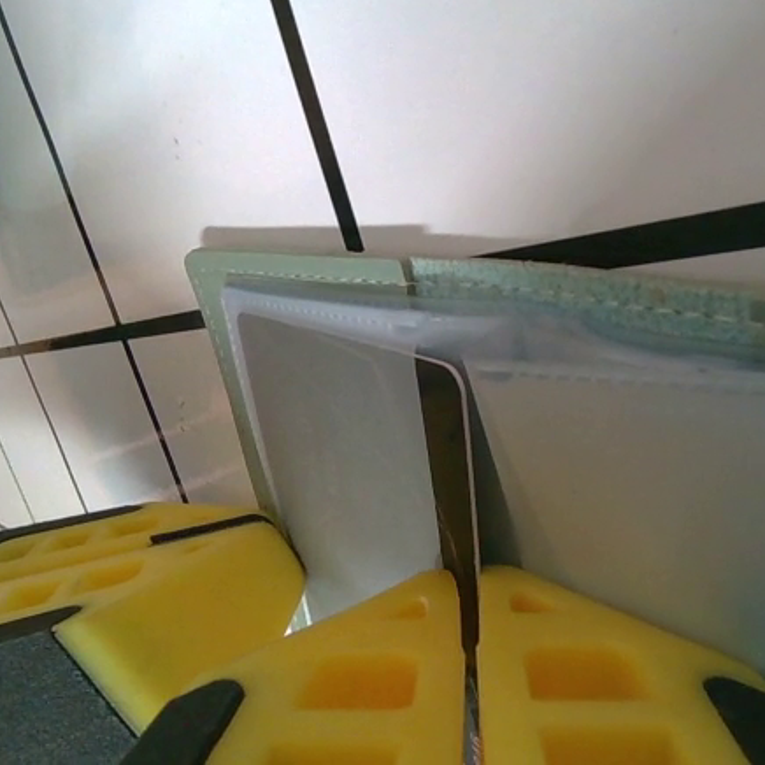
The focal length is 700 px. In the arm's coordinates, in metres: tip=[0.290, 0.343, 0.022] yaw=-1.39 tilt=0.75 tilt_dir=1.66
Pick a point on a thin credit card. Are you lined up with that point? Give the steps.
Thin credit card: pixel (453, 451)
Where the gripper would land if lowered vertically: (508, 577)
Offset right in the picture ≈ -0.007 m
Offset up in the picture ≈ 0.020 m
Picture right, in the arm's axes = (cos(yaw), sin(yaw)) = (cos(-1.39), sin(-1.39)) = (0.180, -0.984)
Picture up, in the arm's axes = (-sin(yaw), cos(yaw)) = (0.984, 0.180)
Move = offset right × picture right + offset up × picture up = -0.007 × (0.180, -0.984) + 0.020 × (0.984, 0.180) = (0.018, 0.010) m
Target = tip + move = (0.290, 0.343) + (0.018, 0.010) = (0.308, 0.353) m
Length of the move = √(0.018² + 0.010²) = 0.021 m
Lined up (within 0.02 m)? 0.021 ≥ 0.02, so no
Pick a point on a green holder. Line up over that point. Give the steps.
Green holder: pixel (685, 318)
Where the gripper would land if lowered vertically: (508, 577)
Offset right in the picture ≈ 0.022 m
Offset up in the picture ≈ 0.044 m
Picture right, in the arm's axes = (cos(yaw), sin(yaw)) = (cos(-1.39), sin(-1.39)) = (0.180, -0.984)
Picture up, in the arm's axes = (-sin(yaw), cos(yaw)) = (0.984, 0.180)
Move = offset right × picture right + offset up × picture up = 0.022 × (0.180, -0.984) + 0.044 × (0.984, 0.180) = (0.047, -0.014) m
Target = tip + move = (0.290, 0.343) + (0.047, -0.014) = (0.337, 0.329) m
Length of the move = √(0.047² + (-0.014)²) = 0.049 m
Lined up before moving (within 0.02 m)? 0.049 ≥ 0.02, so no
